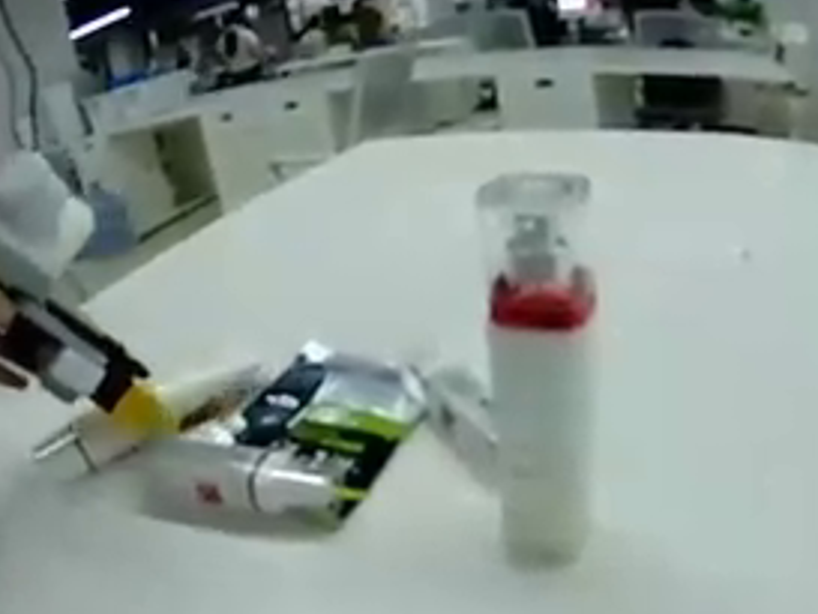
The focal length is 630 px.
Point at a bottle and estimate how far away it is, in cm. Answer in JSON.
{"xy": [543, 298], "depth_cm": 21.3}
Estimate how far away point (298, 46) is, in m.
5.26
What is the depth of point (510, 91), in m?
2.19
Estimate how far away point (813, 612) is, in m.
0.20
